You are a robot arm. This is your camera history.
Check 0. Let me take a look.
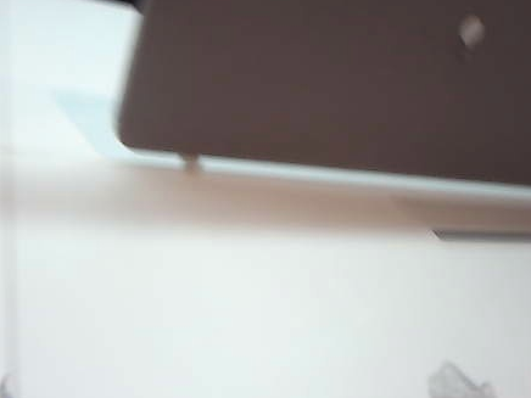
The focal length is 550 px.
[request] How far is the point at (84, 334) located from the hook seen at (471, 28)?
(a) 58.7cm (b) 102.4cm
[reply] a
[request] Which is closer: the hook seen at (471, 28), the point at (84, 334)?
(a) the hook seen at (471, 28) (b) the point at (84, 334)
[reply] b
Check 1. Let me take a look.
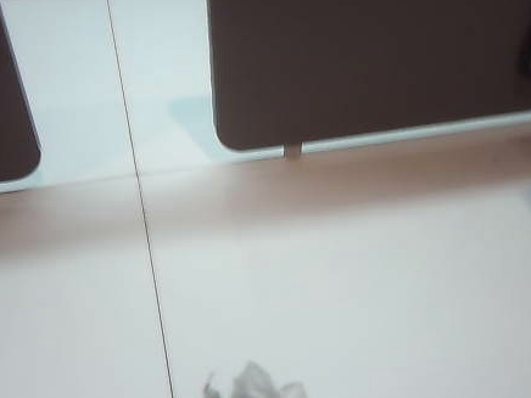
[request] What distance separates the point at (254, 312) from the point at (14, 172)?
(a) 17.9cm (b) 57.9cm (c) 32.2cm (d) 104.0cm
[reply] c
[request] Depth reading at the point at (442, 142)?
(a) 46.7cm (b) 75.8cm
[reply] b
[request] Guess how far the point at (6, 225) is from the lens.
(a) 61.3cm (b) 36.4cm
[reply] a
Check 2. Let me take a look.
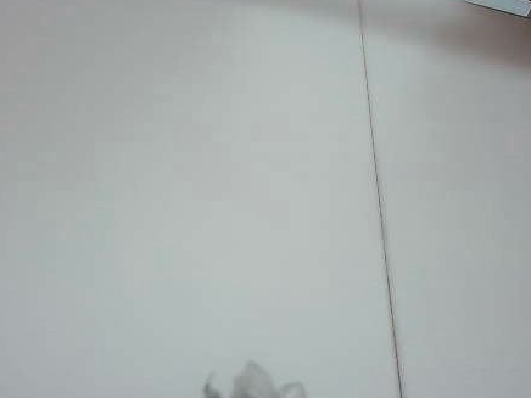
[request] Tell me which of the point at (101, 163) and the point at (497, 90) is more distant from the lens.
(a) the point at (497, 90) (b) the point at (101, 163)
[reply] a
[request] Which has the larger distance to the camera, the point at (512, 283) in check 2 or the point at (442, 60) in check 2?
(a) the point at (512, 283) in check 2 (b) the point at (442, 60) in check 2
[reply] b
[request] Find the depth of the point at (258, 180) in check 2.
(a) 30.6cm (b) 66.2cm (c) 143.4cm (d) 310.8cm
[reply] a
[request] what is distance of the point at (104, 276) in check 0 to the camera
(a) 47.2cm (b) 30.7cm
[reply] a
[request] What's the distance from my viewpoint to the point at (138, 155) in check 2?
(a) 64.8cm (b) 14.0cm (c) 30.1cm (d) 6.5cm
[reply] c
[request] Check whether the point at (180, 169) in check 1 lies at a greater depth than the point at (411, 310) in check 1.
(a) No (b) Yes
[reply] b
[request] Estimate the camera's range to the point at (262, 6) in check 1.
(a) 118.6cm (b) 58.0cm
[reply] b
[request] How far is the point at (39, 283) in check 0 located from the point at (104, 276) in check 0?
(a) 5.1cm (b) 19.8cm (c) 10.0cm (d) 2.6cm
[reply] a
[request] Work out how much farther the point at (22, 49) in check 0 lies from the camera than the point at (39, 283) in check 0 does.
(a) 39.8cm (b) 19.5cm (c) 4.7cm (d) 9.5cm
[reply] a
